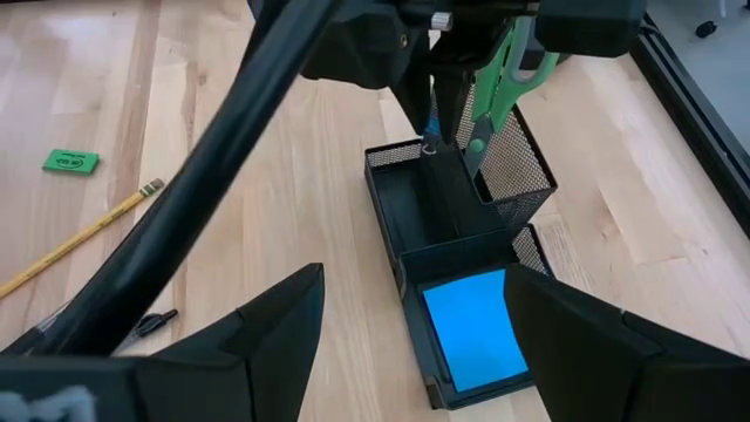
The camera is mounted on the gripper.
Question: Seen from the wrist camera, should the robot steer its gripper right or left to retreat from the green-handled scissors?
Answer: left

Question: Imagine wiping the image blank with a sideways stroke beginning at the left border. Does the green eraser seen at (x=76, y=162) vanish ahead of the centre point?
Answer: yes

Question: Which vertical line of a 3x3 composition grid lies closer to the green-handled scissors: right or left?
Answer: right

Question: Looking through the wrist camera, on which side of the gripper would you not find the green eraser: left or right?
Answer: right

